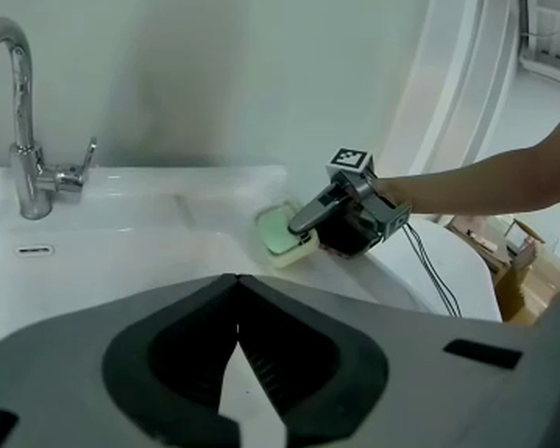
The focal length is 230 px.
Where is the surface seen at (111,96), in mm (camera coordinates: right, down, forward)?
(-332, -241, 340)

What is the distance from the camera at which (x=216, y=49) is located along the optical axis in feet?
1.322

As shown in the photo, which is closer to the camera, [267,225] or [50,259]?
[50,259]

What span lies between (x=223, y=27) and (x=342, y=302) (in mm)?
550

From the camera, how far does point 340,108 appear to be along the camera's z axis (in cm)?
75.4

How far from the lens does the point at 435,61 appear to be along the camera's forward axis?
0.821 m

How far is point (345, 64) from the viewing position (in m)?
0.648

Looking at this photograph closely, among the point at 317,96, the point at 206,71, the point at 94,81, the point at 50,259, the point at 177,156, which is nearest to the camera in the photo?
the point at 50,259

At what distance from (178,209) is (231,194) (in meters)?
0.137

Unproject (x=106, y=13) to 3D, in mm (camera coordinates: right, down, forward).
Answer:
(-305, -367, 236)

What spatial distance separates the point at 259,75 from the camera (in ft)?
1.663

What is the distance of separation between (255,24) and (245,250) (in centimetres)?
50.0

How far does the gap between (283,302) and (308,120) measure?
0.707 meters

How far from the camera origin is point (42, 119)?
0.281 meters

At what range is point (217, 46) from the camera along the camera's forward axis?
0.401 metres

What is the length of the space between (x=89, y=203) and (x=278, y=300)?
0.365 meters

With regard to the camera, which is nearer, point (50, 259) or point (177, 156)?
point (50, 259)

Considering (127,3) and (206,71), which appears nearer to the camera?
(127,3)

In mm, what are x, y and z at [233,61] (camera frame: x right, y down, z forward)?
(-98, -369, 444)

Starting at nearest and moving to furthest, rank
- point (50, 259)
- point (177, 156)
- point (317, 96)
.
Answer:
1. point (50, 259)
2. point (177, 156)
3. point (317, 96)

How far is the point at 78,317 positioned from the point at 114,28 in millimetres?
493

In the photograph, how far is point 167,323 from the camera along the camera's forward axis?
69 mm

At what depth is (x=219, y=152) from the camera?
0.577 meters
